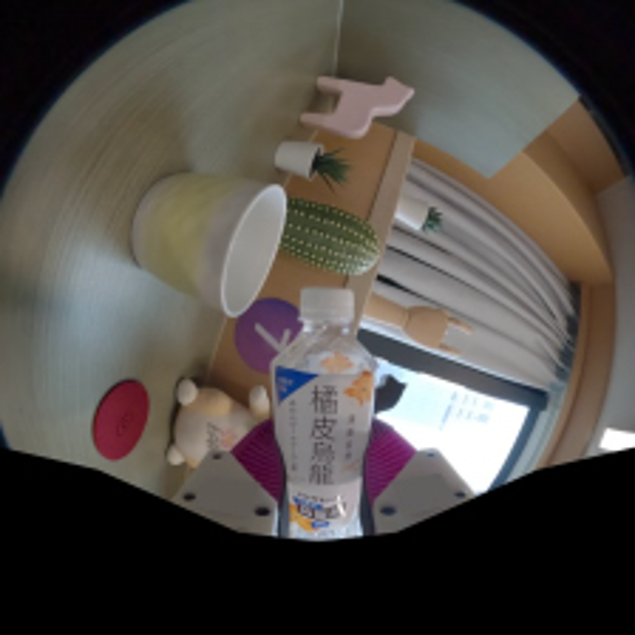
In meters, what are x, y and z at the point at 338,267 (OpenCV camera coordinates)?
(0.027, -0.064, 0.321)

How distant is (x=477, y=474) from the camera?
3.378 ft

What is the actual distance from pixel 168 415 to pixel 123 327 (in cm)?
16.9

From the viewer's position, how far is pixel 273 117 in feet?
0.73

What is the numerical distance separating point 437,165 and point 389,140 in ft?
1.59

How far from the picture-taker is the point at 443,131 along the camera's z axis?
35.1 centimetres

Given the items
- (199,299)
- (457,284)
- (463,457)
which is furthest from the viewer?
(463,457)

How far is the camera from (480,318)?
2.324ft

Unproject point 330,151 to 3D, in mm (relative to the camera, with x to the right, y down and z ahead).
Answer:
(23, -318, 401)

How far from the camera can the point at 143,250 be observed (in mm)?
123

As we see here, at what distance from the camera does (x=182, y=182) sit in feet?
0.39

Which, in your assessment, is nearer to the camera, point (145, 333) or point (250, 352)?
point (145, 333)

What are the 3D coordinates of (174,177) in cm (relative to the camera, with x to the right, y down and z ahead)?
(-9.5, -9.2, 12.4)

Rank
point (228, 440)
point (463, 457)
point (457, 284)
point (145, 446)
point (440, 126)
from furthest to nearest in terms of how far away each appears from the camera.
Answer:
1. point (463, 457)
2. point (457, 284)
3. point (440, 126)
4. point (228, 440)
5. point (145, 446)

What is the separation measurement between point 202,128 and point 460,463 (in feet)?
5.17

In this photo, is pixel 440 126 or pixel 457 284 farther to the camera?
pixel 457 284

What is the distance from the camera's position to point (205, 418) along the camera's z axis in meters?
0.27

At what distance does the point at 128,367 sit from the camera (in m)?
0.16

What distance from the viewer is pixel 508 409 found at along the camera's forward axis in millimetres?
1009

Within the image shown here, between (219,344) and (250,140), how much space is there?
0.980ft

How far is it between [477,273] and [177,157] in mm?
833

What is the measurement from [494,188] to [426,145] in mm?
317

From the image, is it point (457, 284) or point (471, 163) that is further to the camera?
point (457, 284)
